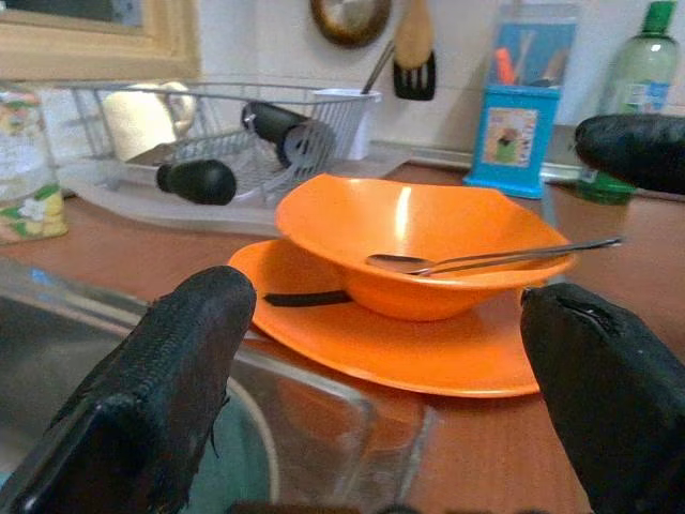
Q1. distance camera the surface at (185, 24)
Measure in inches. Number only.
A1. 26.7

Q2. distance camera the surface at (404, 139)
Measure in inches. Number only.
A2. 31.4

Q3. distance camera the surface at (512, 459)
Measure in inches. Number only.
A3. 7.6

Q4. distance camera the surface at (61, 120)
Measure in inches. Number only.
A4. 19.8

